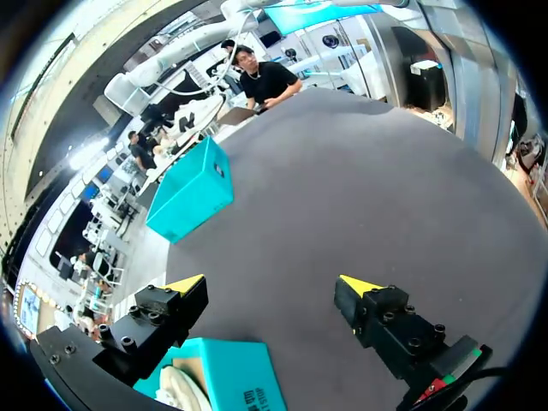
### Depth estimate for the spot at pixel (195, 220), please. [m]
approx. 0.557 metres

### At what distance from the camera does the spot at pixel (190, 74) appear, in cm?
approx. 413.2 centimetres

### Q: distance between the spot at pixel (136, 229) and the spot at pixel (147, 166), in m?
approx. 1.804 metres

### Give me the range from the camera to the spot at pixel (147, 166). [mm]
approx. 3193 millimetres

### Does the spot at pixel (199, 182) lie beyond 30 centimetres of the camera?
yes

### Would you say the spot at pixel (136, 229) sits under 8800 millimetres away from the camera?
yes

